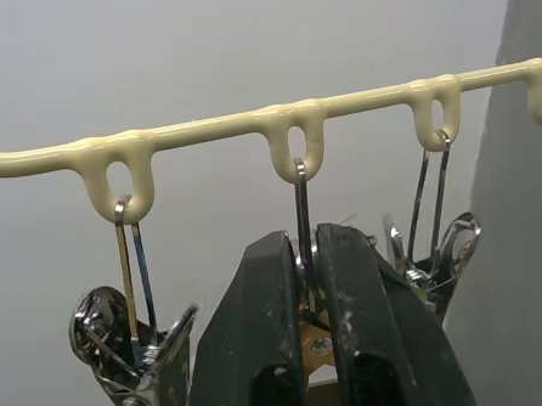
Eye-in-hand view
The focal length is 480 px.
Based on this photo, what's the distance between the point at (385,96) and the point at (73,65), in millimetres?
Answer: 682 mm.
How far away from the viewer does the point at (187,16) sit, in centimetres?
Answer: 72.1 cm.
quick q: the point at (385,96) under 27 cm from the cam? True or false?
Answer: True.
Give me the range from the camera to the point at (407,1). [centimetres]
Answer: 78.7 cm.
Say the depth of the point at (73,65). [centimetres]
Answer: 71.1 cm.
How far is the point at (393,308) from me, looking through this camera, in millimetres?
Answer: 72 mm.
